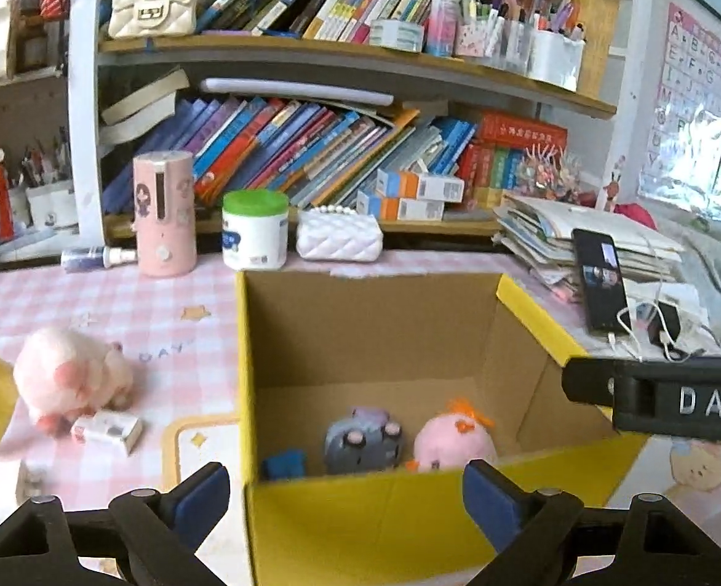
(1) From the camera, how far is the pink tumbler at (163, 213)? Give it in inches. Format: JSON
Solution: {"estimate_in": 22}
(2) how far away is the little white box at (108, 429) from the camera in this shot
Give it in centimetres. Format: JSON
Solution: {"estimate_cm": 32}
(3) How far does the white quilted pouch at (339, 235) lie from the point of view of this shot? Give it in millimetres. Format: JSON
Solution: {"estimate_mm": 667}
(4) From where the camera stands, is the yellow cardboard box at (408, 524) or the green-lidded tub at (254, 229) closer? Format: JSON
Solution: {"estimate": "yellow cardboard box"}
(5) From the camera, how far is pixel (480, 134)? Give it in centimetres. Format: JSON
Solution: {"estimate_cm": 84}
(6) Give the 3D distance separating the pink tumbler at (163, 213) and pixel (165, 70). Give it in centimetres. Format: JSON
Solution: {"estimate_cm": 28}
